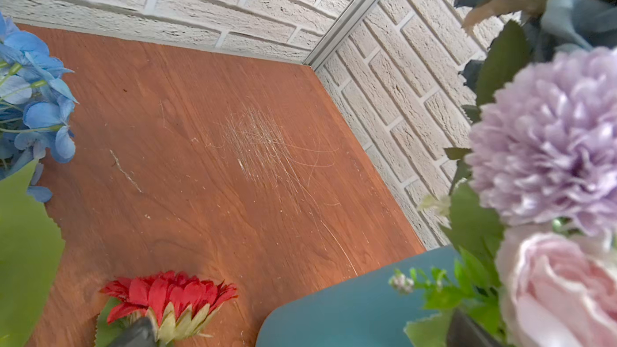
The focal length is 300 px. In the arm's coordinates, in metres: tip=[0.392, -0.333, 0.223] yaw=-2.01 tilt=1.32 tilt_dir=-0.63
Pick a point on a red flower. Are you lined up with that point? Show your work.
Red flower: at (170, 294)
Going straight down, the gripper lands: below the image
Offset right in the image ≈ -0.010 m
Offset up in the image ≈ 0.055 m
Image right, in the arm's axes = (cos(yaw), sin(yaw)) = (cos(-2.01), sin(-2.01)) = (-0.425, -0.905)
Image up, in the arm's axes = (-sin(yaw), cos(yaw)) = (0.905, -0.425)
Move = offset right × image right + offset up × image up = -0.010 × (-0.425, -0.905) + 0.055 × (0.905, -0.425) = (0.054, -0.014) m
Goal = tip + move = (0.392, -0.333) + (0.054, -0.014) = (0.446, -0.347) m
Distance to move = √(0.054² + (-0.014)²) = 0.056 m
Lined up (within 0.02 m)? 0.056 ≥ 0.02, so no
